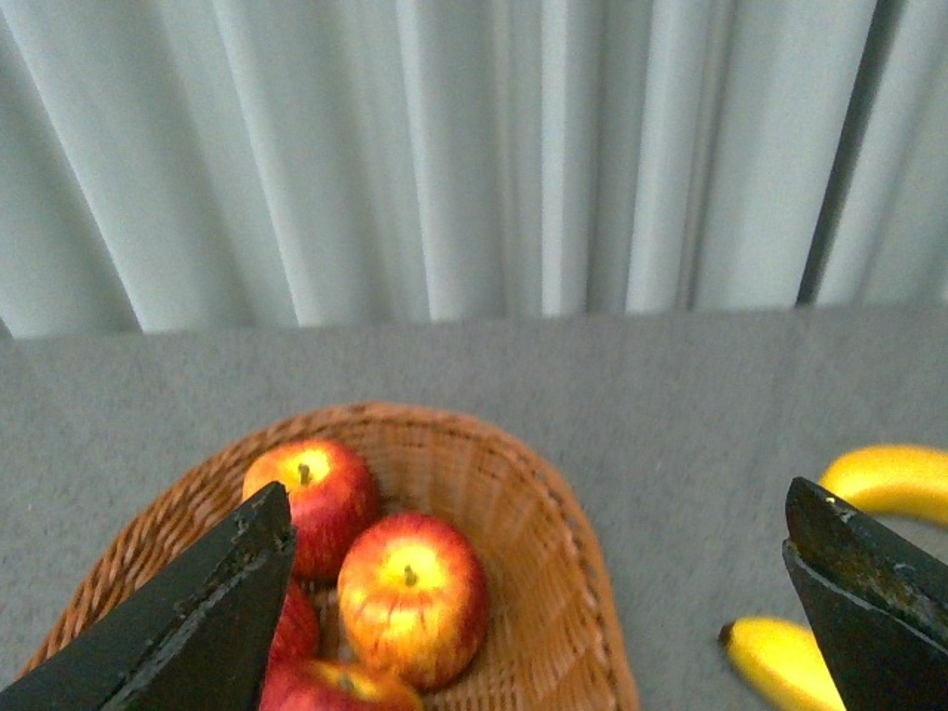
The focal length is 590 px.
Is the apple seen at (x=412, y=581) leftward or rightward of the gripper? Left.
Is the banana seen at (x=762, y=655) less than 56 centimeters away from the gripper tips or not? Yep.
What lateral and vertical jog brings the TCP onto the line toward the wicker basket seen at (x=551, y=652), in centimetres? No need to be exact. 3 centimeters to the right, then 17 centimeters down.
How far to go forward till I'm level with the apple seen at (x=412, y=581), in centimetres? No need to be exact. Approximately 9 centimeters.
